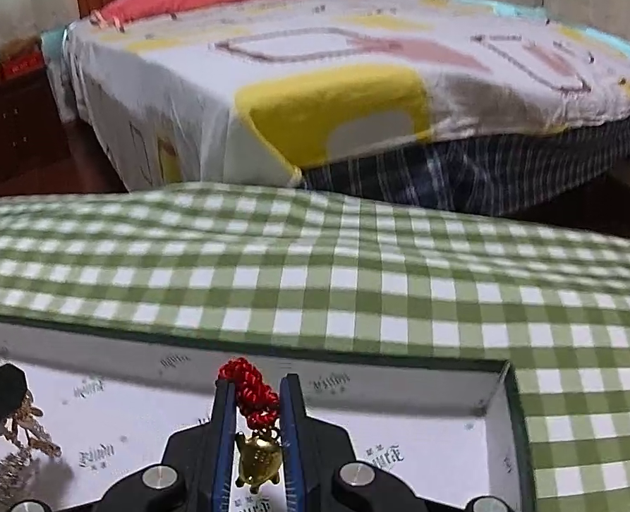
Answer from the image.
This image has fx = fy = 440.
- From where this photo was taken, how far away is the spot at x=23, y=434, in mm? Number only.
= 161
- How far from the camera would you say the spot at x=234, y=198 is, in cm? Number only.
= 36.1
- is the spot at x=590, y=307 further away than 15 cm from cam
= Yep
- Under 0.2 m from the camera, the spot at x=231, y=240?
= Nope
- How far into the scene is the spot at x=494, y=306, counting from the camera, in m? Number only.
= 0.234
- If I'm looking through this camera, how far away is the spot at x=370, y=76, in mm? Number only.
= 419
